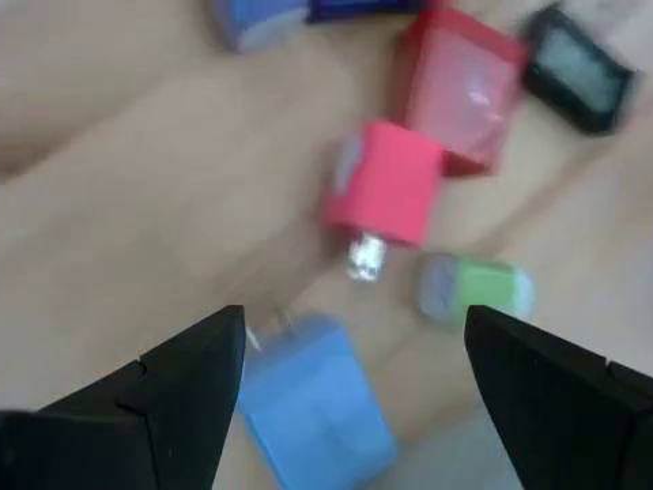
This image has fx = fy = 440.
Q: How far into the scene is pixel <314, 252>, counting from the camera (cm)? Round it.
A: 18
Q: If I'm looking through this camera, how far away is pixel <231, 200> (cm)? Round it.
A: 16
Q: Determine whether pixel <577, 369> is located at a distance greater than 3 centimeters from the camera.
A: Yes
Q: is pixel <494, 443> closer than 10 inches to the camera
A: Yes
